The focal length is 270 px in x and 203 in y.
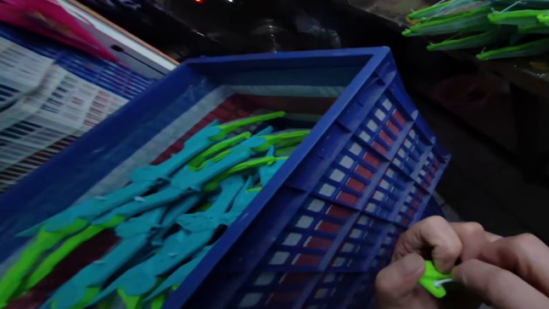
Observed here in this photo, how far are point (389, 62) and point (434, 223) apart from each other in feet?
1.145

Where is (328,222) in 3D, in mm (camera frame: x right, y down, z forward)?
(69, 133, 424)

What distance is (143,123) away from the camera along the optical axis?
0.901 m

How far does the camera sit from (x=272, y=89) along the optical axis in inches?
30.17

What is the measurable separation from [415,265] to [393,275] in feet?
0.052

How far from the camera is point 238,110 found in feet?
3.151

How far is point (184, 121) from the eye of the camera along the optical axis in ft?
3.005

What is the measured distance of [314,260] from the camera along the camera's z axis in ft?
1.377

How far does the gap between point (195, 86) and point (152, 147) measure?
0.222 metres

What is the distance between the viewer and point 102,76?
2.417m

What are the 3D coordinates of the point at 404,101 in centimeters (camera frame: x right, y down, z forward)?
(20.4, -12.6, 45.3)

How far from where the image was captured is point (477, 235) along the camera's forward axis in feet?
0.455

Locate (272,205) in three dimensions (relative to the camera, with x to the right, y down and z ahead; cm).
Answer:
(-0.2, 8.1, 37.7)

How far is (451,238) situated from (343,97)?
0.288 m

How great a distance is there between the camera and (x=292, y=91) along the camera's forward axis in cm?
72.0

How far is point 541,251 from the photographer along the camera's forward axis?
9.0 cm
